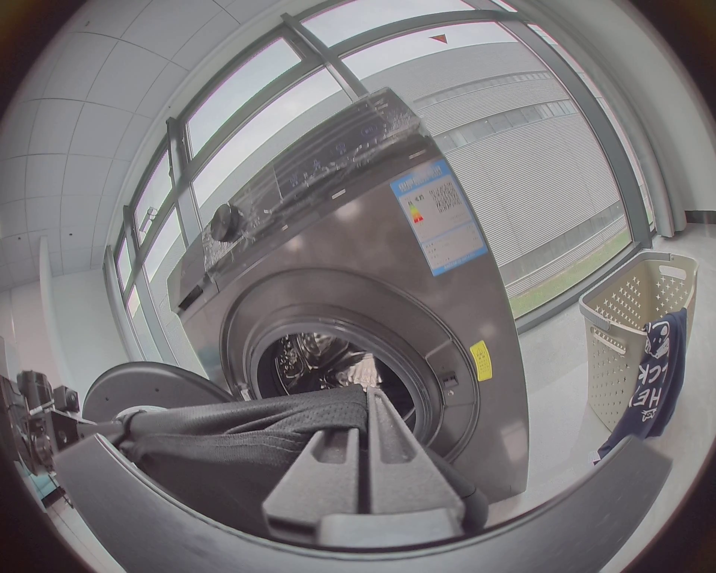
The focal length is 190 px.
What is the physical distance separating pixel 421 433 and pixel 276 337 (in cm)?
26.9

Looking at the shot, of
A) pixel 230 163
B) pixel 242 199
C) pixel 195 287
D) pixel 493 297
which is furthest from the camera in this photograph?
pixel 230 163

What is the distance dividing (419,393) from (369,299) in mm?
146

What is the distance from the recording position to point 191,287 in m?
0.295

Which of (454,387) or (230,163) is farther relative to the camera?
(230,163)

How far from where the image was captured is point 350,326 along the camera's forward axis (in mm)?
244

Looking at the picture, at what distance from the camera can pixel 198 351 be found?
35.0 cm

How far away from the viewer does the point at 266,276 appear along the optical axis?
10.14 inches

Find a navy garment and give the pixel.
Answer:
[657, 373]

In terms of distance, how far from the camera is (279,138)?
1.017 m

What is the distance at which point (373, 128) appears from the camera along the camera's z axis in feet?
0.588

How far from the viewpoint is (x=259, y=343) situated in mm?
289

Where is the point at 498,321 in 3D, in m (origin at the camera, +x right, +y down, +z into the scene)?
(0.160, 0.040, 0.192)

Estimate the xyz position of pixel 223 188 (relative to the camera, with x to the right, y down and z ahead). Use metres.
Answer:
(-1.019, -0.738, 1.177)

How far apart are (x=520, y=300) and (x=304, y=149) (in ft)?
3.917

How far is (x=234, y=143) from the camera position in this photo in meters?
1.089

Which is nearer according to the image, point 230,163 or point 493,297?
point 493,297

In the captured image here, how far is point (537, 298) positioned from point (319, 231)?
1.235 meters
